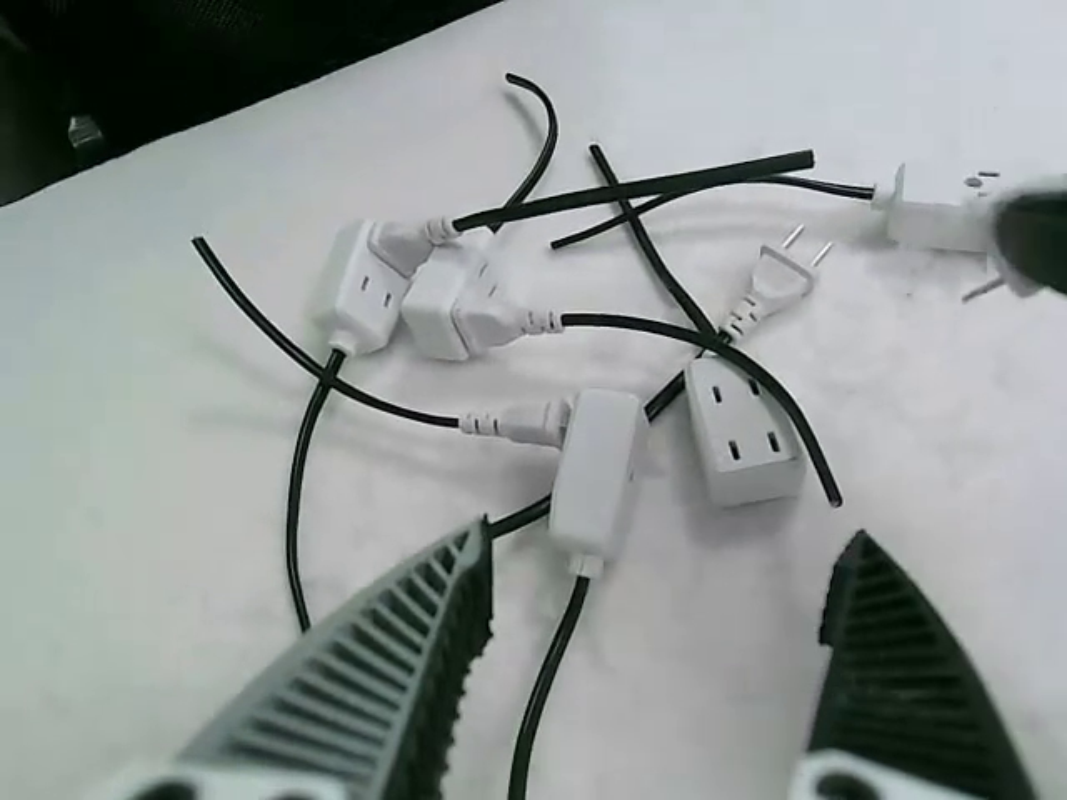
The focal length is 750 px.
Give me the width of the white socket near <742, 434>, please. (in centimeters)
Around 2.8 cm.
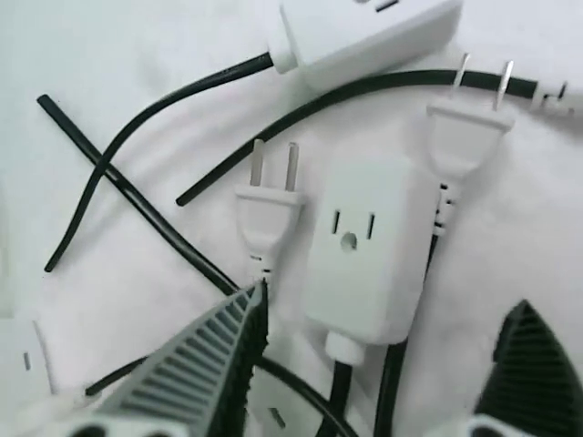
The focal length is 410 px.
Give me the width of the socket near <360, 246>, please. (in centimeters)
Around 3.2 cm.
